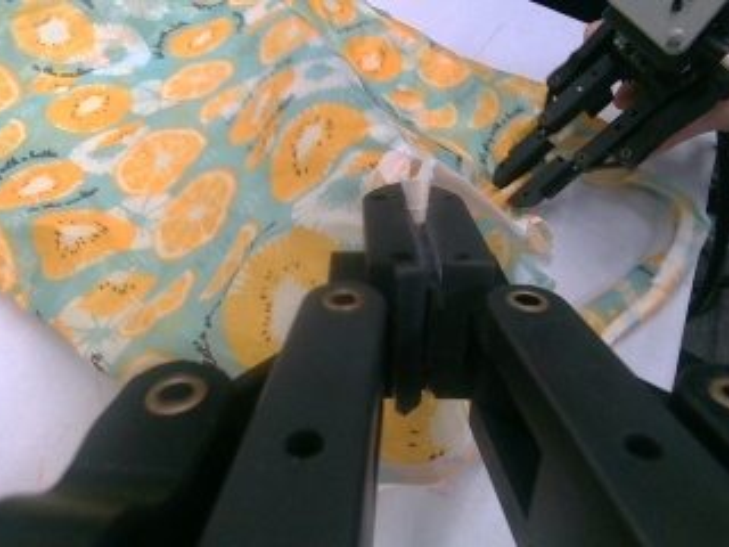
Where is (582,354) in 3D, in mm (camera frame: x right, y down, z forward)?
(30, 11, 68)

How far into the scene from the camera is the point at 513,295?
0.273 feet

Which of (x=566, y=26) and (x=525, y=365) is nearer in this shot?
(x=525, y=365)

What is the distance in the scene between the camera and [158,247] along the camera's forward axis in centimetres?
22.3

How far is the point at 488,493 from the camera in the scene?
0.214m

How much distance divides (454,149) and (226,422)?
0.280 metres

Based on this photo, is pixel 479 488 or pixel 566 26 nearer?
pixel 479 488

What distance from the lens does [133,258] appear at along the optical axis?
0.221 metres

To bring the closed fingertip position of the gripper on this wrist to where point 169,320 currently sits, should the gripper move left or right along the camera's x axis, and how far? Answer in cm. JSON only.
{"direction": "left", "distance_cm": 8.5}

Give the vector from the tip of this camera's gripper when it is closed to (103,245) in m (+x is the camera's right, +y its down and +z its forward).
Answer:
(-0.124, -0.008, 0.117)

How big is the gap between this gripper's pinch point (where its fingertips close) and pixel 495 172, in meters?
0.217

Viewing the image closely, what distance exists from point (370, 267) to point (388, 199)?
3.2 cm

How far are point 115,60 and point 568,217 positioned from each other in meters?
0.287

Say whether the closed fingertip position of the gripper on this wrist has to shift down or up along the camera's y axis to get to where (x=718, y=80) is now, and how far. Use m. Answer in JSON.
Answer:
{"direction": "up", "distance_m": 0.088}

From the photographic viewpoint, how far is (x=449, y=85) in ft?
1.119

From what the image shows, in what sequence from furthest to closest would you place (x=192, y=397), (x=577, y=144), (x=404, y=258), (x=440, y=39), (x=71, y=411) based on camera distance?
(x=440, y=39)
(x=577, y=144)
(x=71, y=411)
(x=404, y=258)
(x=192, y=397)

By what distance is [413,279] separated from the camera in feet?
0.290

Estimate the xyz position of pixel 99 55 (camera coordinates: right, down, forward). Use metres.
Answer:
(-0.150, -0.123, 0.281)

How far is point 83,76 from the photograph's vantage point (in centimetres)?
27.3

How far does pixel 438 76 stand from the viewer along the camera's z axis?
344mm

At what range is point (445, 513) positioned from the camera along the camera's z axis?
20.8 centimetres

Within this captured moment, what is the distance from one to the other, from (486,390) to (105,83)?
0.278m

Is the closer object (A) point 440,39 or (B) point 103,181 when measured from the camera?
(B) point 103,181

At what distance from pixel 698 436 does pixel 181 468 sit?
62 mm

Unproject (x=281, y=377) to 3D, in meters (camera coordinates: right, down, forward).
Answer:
(-0.011, 0.014, 0.065)

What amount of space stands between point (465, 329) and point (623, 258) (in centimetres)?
25.4

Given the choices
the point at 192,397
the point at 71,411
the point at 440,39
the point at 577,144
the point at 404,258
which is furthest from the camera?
the point at 440,39
